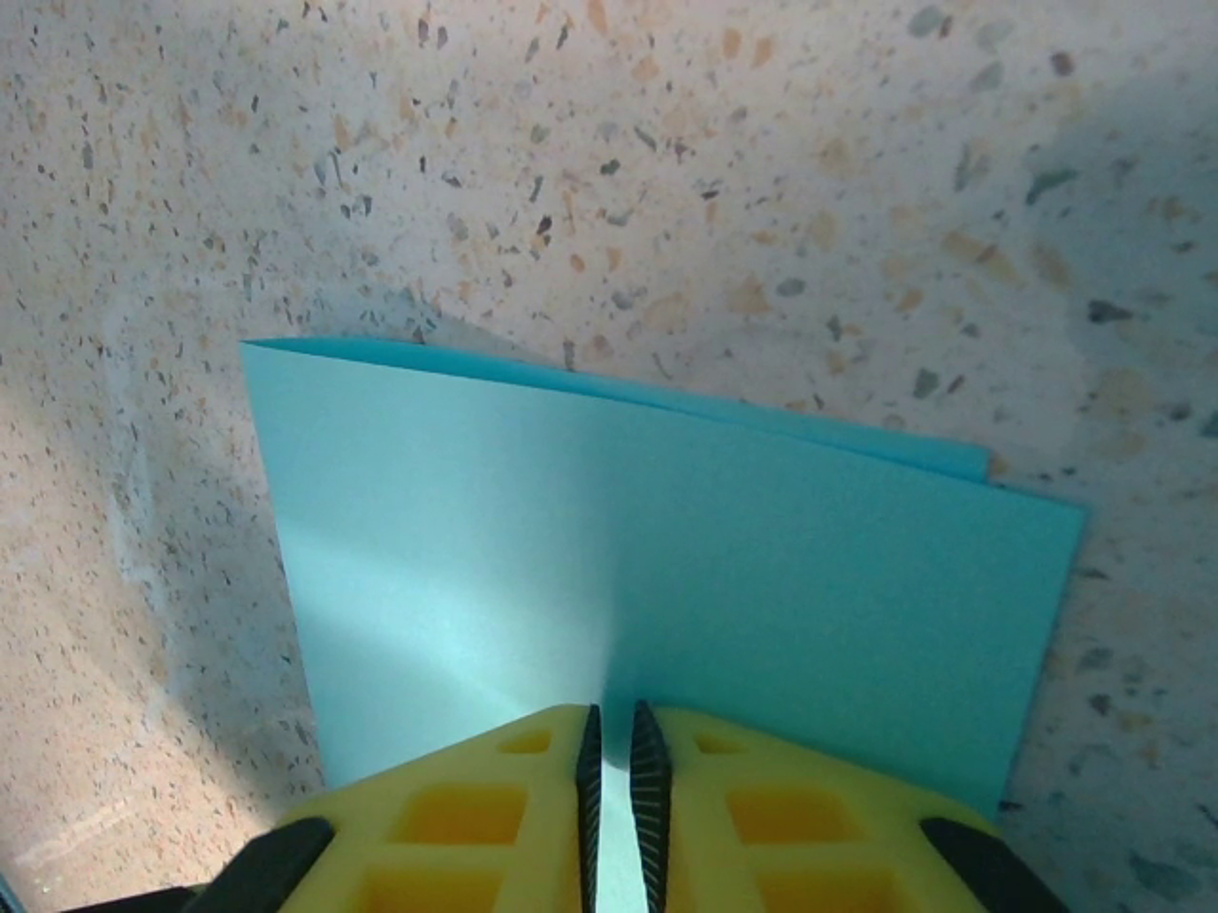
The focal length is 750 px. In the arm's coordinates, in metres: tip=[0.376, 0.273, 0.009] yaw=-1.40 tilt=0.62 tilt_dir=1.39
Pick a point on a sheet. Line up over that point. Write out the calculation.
Sheet: at (665, 552)
Where the gripper would land: (622, 740)
Error right in the picture ≈ 0.008 m
Error up in the picture ≈ 0.027 m
Picture right, in the arm's axes = (cos(yaw), sin(yaw)) = (cos(-1.40), sin(-1.40)) = (0.170, -0.985)
Picture up, in the arm's axes = (-sin(yaw), cos(yaw)) = (0.985, 0.170)
Move = error right × picture right + error up × picture up = 0.008 × (0.170, -0.985) + 0.027 × (0.985, 0.170) = (0.028, -0.003) m
New position = tip + move = (0.376, 0.273) + (0.028, -0.003) = (0.404, 0.270) m
Length of the move = √(0.028² + (-0.003)²) = 0.028 m
Lined up before the move (within 0.02 m)? 0.028 ≥ 0.02, so no
